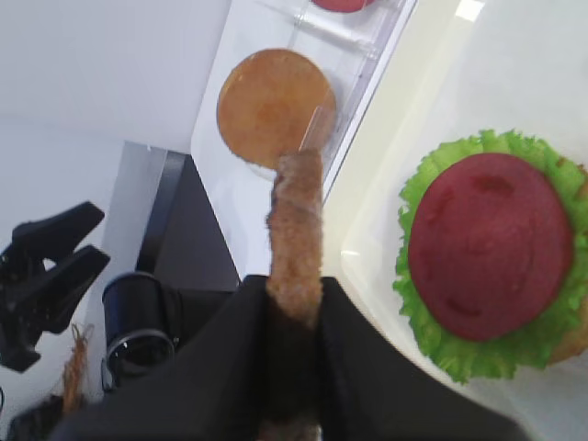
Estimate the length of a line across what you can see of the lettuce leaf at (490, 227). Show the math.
Physical size ≈ 10.8 cm
Opposite edges: (490, 130), (490, 377)
Size in the image = 377 - 130 = 247 px
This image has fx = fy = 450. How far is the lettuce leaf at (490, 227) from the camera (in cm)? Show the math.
Distance = focal length · physical size / size in the image = 450 · 10.8 / 247 = 19.7 cm
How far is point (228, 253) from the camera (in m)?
0.567
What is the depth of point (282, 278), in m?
0.103
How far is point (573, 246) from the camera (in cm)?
16.7
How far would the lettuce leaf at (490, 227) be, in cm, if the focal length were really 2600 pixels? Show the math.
Distance = focal length · physical size / size in the image = 2600 · 10.8 / 247 = 113.7 cm
